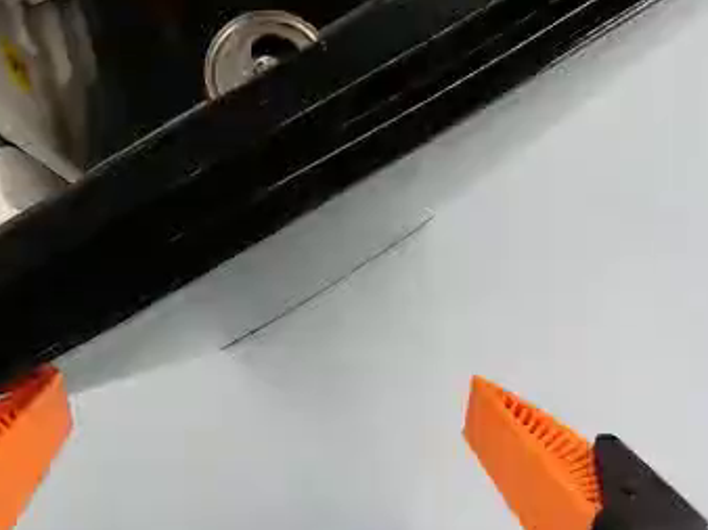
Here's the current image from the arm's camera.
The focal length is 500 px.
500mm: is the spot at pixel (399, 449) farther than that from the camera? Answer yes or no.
Yes
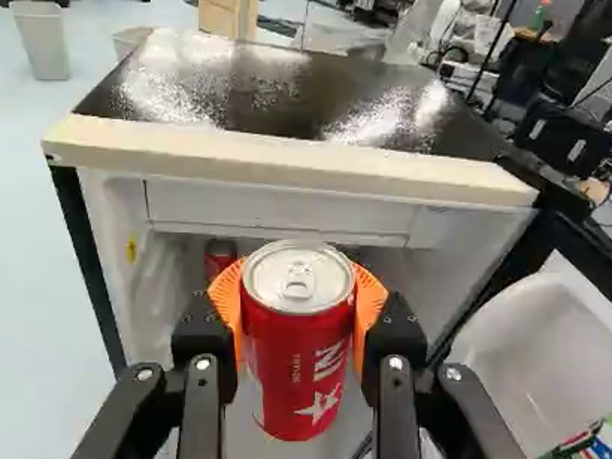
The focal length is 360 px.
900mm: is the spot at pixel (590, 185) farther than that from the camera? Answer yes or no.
Yes
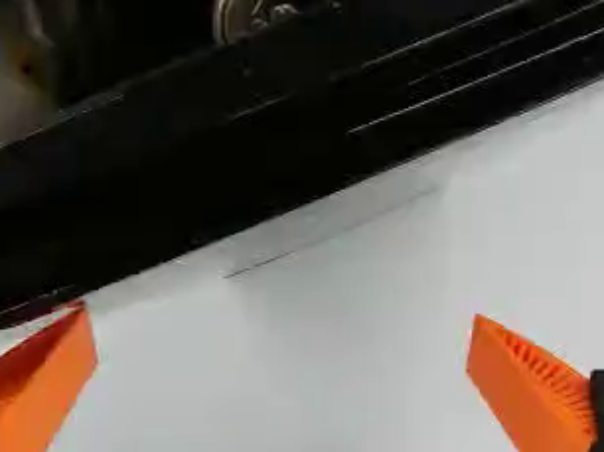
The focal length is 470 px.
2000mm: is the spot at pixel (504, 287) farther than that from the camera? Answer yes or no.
No
